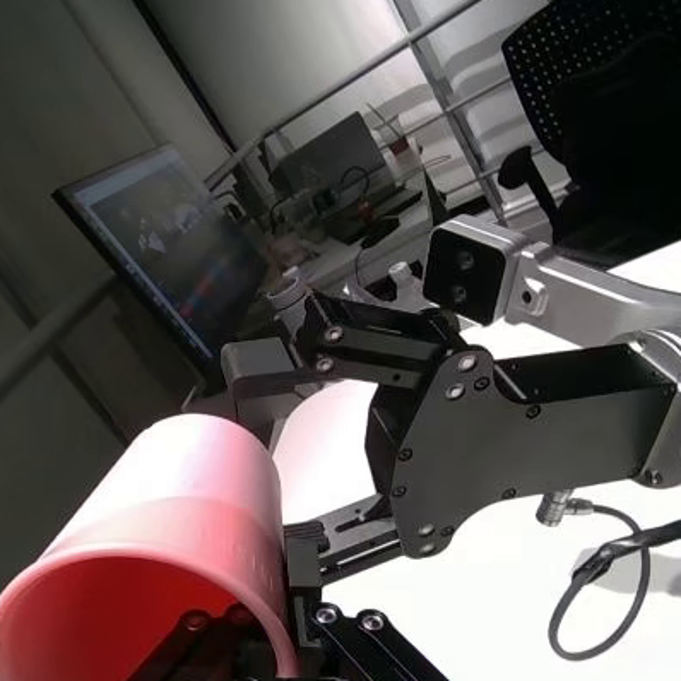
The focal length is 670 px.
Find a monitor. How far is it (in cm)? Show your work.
Position in the image: (161, 250)
Endpoints: (109, 168), (240, 319)
Size in pixels = sqrt((240 - 109)^2 + (319 - 168)^2) = 200 px
Physical size: about 35.8 cm
Distance from the camera = focal length * physical size / size in pixels = 670 * 35.8 / 200 = 119.9 cm
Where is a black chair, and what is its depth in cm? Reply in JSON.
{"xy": [627, 64], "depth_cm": 172.7}
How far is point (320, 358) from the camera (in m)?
0.19
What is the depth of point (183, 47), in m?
2.99
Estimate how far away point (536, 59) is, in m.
1.97
